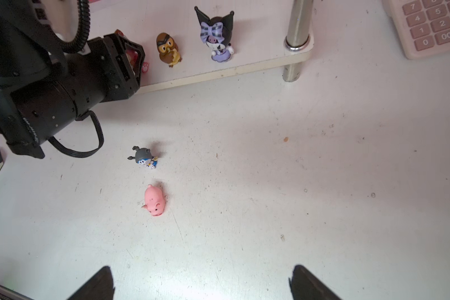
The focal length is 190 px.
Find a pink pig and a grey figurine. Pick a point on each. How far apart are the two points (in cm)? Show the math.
Pink pig: at (154, 200), depth ≈ 32.0 cm
Grey figurine: at (143, 157), depth ≈ 32.9 cm
Gap across the image ≈ 7.0 cm
Depth gap = 32.9 - 32.0 = 0.9 cm
Total distance = sqrt(gap across the image^2 + depth gap^2) = sqrt(7.0^2 + 0.9^2) = 7.1 cm
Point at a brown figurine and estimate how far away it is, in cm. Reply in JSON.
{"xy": [167, 47], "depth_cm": 28.3}
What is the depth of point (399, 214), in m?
0.237
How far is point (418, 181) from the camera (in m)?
0.238
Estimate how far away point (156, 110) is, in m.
0.390
